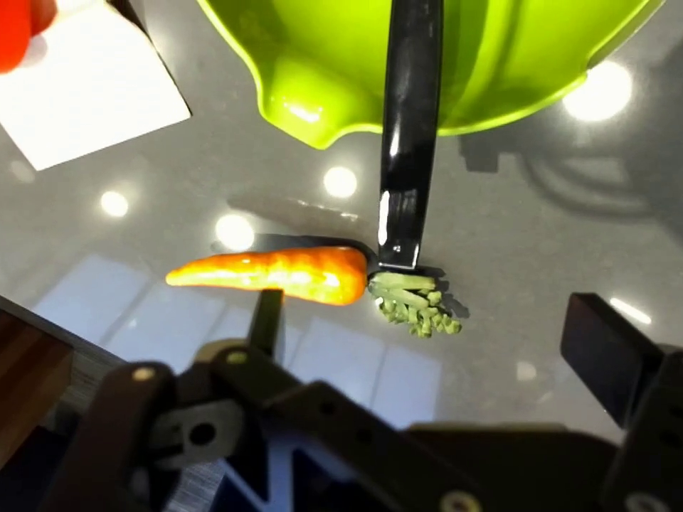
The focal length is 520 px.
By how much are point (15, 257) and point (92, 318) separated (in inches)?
3.65

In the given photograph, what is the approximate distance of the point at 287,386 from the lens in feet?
0.332

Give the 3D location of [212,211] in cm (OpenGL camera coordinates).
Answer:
(-9.8, 3.4, -39.2)

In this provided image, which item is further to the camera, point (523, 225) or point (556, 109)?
point (523, 225)

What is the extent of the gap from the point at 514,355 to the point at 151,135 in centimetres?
31.3

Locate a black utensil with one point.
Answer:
[408,164]

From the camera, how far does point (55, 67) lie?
1.132 feet

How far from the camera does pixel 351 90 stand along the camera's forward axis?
0.232 meters

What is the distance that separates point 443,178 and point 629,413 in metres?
0.214

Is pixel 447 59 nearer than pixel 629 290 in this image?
Yes

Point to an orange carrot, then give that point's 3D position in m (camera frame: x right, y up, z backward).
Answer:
(316, 276), at (-0.016, -0.014, -0.348)

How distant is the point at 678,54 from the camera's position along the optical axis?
0.823ft

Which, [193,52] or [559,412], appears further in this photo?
[559,412]

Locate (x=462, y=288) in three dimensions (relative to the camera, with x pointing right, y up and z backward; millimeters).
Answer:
(86, -23, -375)

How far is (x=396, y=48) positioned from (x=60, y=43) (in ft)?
0.822

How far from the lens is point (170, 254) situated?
437 millimetres

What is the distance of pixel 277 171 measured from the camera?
0.353 meters

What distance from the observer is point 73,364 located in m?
2.486

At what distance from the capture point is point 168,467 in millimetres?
109
